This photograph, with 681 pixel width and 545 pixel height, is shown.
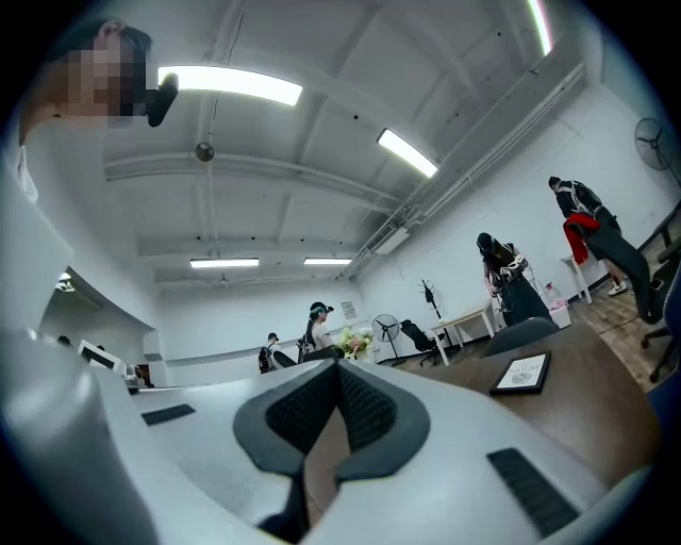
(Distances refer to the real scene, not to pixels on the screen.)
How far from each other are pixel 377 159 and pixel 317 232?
187.2 centimetres

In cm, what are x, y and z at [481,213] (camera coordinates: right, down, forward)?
(258.7, -121.4, 228.3)

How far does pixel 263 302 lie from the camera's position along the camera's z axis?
3.621 m

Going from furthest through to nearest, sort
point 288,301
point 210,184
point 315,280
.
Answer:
point 315,280, point 288,301, point 210,184

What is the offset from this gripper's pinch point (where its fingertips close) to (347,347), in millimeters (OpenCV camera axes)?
(44, 329, 756)

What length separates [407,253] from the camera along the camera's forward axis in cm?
375.3

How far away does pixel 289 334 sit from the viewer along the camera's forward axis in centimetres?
359.8

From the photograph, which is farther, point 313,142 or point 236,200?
point 236,200

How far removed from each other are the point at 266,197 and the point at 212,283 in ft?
7.301

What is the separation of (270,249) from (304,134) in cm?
210.1

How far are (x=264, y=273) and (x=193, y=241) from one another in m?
1.686

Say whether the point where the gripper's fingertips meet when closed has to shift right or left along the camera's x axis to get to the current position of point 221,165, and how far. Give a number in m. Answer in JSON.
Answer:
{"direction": "left", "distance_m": 1.523}

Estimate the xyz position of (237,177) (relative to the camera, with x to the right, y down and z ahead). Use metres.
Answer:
(-1.335, -1.326, 1.674)

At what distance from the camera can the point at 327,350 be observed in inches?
49.71

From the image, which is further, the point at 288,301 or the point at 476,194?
the point at 288,301

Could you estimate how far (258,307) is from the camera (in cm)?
351.8

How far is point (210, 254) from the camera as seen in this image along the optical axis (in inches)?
95.08

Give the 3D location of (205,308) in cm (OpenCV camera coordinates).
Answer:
(-295.3, 63.1, 289.6)

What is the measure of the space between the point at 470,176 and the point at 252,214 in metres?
3.841

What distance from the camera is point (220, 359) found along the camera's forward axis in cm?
263.6

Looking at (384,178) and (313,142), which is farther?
(384,178)

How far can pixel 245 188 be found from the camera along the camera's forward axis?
6.646 feet

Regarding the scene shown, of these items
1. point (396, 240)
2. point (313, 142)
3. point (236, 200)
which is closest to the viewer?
point (313, 142)

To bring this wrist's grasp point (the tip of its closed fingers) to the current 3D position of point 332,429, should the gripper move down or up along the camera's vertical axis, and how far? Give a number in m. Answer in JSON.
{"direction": "down", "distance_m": 0.496}

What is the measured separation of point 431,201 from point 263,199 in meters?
3.244

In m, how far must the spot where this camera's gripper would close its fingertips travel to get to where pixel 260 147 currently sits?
2.587

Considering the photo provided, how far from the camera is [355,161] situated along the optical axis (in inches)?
90.84
